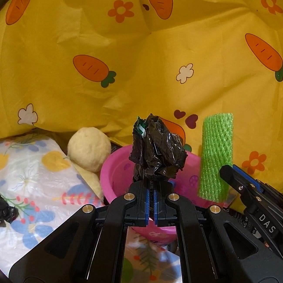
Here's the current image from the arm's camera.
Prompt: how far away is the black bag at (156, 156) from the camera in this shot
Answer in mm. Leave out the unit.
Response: 92

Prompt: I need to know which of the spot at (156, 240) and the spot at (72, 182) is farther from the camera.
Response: spot at (72, 182)

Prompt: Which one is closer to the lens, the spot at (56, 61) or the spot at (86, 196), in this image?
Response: spot at (86, 196)

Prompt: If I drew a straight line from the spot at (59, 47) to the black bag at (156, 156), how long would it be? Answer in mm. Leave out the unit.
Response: 425

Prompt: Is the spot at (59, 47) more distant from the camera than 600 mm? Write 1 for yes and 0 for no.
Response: 0

